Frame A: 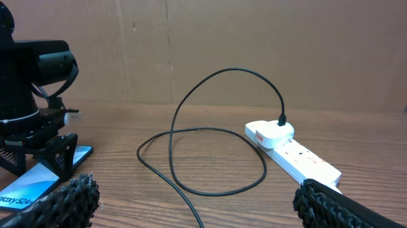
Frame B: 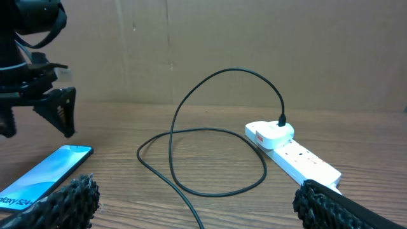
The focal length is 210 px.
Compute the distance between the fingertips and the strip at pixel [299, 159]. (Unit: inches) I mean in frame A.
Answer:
12.3 inches
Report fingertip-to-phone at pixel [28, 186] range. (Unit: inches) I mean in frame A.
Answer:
14.8 inches
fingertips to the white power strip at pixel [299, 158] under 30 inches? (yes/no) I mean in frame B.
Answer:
yes
